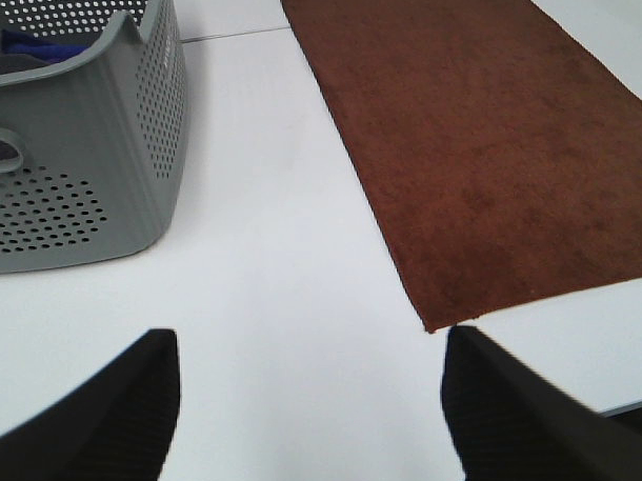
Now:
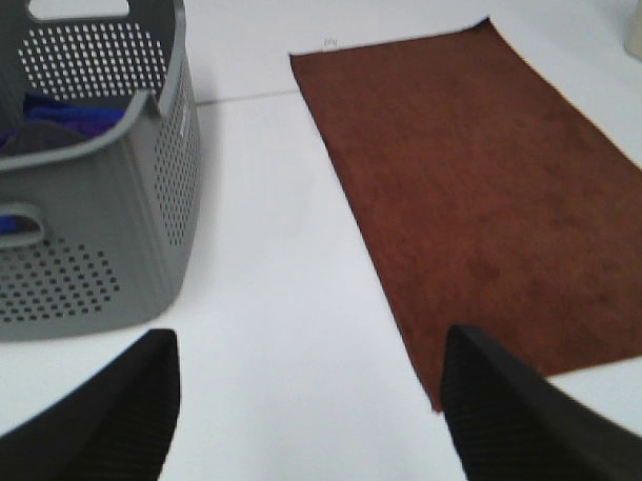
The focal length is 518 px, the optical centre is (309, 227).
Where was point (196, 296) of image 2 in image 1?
[186, 231]
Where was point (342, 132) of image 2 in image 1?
[334, 67]
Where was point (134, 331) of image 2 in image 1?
[126, 263]
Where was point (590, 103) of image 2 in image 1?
[591, 35]
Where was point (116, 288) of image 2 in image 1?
[103, 219]
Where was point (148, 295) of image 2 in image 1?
[137, 227]
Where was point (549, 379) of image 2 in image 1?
[543, 303]
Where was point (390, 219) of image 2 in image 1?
[384, 153]
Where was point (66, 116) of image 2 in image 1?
[45, 51]
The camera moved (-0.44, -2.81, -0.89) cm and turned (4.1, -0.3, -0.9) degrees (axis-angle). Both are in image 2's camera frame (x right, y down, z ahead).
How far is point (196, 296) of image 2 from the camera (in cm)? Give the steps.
Same point in image 1: (186, 231)
Lens distortion: small
Corrected for the turn = (186, 231) rotated by (-4.1, 0.3, 0.9) degrees = (188, 266)
Disparity in y = 266 − 296 = -30 px
Pixels from centre = 266 − 227 = 39 px
Depth = (focal length × move down − pixels from centre × move ahead) / disparity = (518 × (-2.81) − 39 × (-0.89)) / (-30) = (-1455.58 − (-34.71)) / (-30) = -1420.87 / (-30) = 47.4 cm
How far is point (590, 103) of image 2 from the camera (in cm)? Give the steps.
Same point in image 1: (591, 35)
Lens distortion: small
Corrected for the turn = (591, 35) rotated by (-4.1, 0.3, 0.9) degrees = (591, 80)
Disparity in y = 80 − 103 = -23 px
Pixels from centre = 80 − 227 = -147 px
Depth = (focal length × move down − pixels from centre × move ahead) / disparity = (518 × (-2.81) − (-147) × (-0.89)) / (-23) = (-1455.58 − 130.83) / (-23) = -1586.41 / (-23) = 69.0 cm
